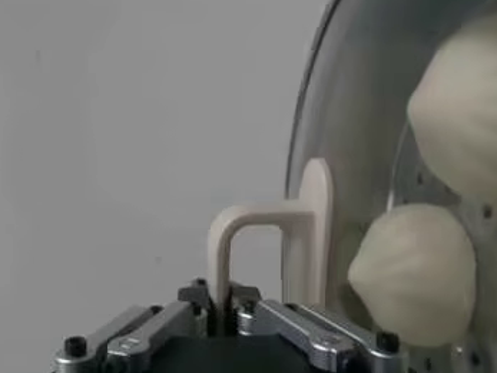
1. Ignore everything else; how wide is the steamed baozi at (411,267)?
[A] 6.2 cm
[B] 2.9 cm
A
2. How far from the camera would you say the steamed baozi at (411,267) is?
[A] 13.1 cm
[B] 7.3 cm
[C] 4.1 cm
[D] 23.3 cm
D
